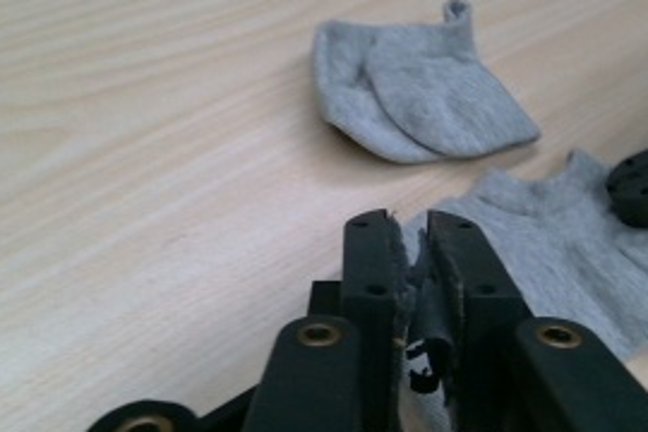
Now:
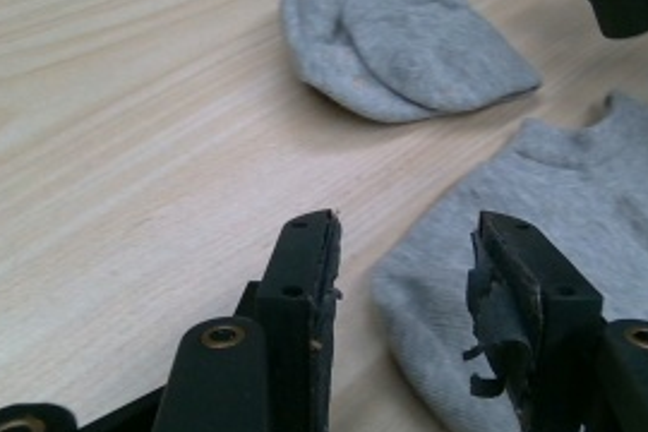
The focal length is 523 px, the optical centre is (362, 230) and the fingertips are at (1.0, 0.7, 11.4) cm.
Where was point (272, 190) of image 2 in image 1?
[294, 217]
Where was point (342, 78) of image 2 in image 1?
[362, 120]
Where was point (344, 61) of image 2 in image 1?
[364, 104]
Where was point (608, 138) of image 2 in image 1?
[563, 189]
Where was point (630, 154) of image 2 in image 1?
[583, 206]
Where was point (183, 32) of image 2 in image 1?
[221, 68]
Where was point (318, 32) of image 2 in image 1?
[342, 76]
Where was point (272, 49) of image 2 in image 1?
[299, 89]
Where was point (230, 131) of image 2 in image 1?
[259, 161]
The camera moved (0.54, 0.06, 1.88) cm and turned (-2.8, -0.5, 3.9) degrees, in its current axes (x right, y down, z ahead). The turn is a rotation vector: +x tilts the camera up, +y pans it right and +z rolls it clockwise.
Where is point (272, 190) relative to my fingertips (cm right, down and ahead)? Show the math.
Same point in image 1: (294, 217)
Lens distortion: small
Corrected for the turn = (294, 217) rotated by (2.8, 0.5, -3.9) degrees = (297, 196)
Parallax in x = 297 - 272 = 25 px
Pixels from centre = 297 - 362 = -65 px
Depth = (focal length * move right - pixels from centre * move ahead) / parallax = (523 * 0.54 - (-65) * 1.88) / 25 = (282.42 - (-122.2)) / 25 = 404.62 / 25 = 16.2 cm
Right of the camera = (x - centre x) * depth / focal length = (272 - 362) * 16.2 / 523 = -2.8 cm
Down from the camera = (y - centre y) * depth / focal length = (190 - 230) * 16.2 / 523 = -1.2 cm
From the fingertips = (right, down, depth) - fingertips = (-2.8, -1.2, 16.2) - (1.0, 0.7, 11.4) = (-3.8, -1.9, 4.8) cm
Would closing now pinch that exact spot? no
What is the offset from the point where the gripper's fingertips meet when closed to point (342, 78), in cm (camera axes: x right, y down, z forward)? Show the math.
Same point in image 1: (362, 120)
Lens distortion: small
Corrected for the turn = (362, 120) rotated by (2.8, 0.5, -3.9) degrees = (358, 93)
Parallax in x = 358 - 342 = 16 px
Pixels from centre = 358 - 362 = -4 px
Depth = (focal length * move right - pixels from centre * move ahead) / parallax = (523 * 0.54 - (-4) * 1.88) / 16 = (282.42 - (-7.52)) / 16 = 289.94 / 16 = 18.1 cm
Right of the camera = (x - centre x) * depth / focal length = (342 - 362) * 18.1 / 523 = -0.7 cm
Down from the camera = (y - centre y) * depth / focal length = (78 - 230) * 18.1 / 523 = -5.3 cm
From the fingertips = (right, down, depth) - fingertips = (-0.7, -5.3, 18.1) - (1.0, 0.7, 11.4) = (-1.7, -6.0, 6.7) cm
Would closing now pinch that exact spot? no
